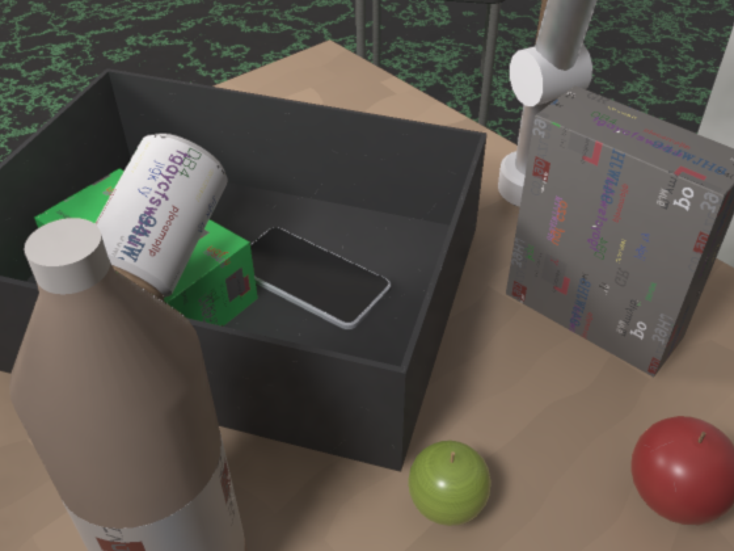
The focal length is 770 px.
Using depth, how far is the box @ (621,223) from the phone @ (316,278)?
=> 11.4 inches
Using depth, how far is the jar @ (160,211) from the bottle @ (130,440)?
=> 10.4 inches
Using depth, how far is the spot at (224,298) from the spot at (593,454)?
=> 13.3 inches
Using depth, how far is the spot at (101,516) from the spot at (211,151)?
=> 20.1 inches
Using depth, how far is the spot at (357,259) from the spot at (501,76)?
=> 81.5 inches
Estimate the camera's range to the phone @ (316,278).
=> 29.1 inches
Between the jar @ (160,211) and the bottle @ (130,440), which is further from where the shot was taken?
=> the jar
